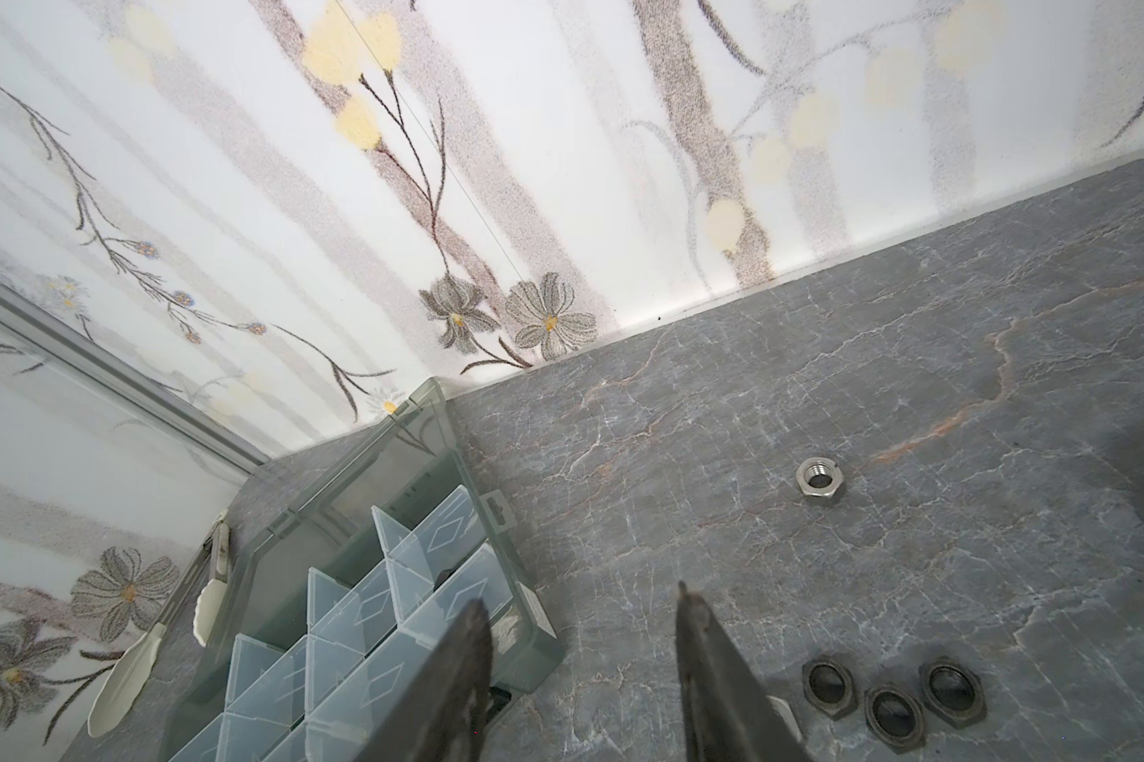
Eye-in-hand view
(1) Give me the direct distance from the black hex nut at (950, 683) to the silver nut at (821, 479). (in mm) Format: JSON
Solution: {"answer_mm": 105}
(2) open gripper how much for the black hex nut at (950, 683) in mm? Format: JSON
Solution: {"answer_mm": 23}
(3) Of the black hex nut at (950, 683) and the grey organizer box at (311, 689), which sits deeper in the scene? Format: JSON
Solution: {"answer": "grey organizer box"}
